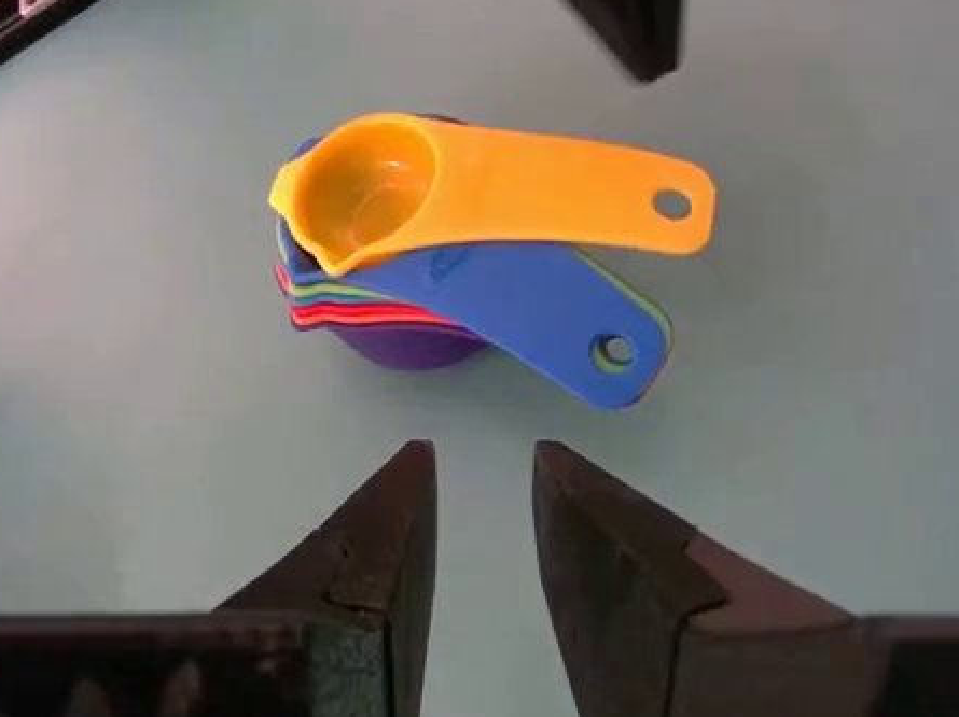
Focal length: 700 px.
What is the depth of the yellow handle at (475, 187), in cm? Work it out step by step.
Actual size: about 12.6 cm
Edge pixels: (270, 200), (704, 173)
Size in the image = sqrt((704 - 270)^2 + (200 - 173)^2) = 435 px
Distance = focal length * actual size / size in the image = 700 * 12.6 / 435 = 20.3 cm
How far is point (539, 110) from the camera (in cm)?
29.3
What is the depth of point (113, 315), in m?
0.337
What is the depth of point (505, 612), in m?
0.217
